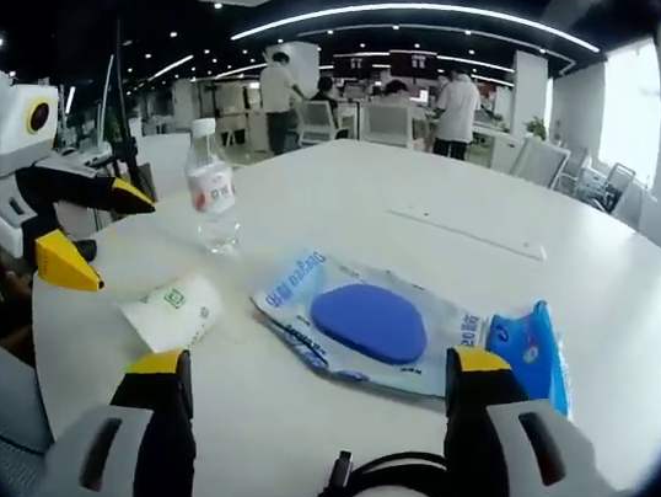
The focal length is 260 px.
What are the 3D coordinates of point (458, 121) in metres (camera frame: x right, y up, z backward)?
(1.257, 1.211, -2.074)

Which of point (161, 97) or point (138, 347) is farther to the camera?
point (161, 97)

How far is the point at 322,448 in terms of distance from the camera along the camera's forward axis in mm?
138

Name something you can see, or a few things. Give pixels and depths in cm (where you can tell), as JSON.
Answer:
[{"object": "thin white strip", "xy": [469, 233], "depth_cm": 38.9}, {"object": "coiled cable", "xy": [381, 491]}, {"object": "cup", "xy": [173, 309], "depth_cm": 17.3}, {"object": "blue packet", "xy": [538, 357]}]

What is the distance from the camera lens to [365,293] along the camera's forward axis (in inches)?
9.93

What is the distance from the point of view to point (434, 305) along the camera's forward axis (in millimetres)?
239

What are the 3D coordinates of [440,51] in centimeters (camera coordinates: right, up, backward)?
(236.7, 406.7, -389.9)

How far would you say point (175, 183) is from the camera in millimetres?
1726

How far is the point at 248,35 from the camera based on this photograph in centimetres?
381.3

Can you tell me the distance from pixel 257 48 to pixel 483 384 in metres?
6.255

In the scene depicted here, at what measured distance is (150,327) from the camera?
0.151m

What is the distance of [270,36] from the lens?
4.008 meters

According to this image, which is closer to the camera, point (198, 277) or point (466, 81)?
point (198, 277)

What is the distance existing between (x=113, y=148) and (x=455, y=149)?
274.1cm

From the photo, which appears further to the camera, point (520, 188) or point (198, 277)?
point (520, 188)

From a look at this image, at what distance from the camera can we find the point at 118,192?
0.539 ft

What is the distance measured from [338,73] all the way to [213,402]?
12.629 ft

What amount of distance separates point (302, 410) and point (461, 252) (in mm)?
296
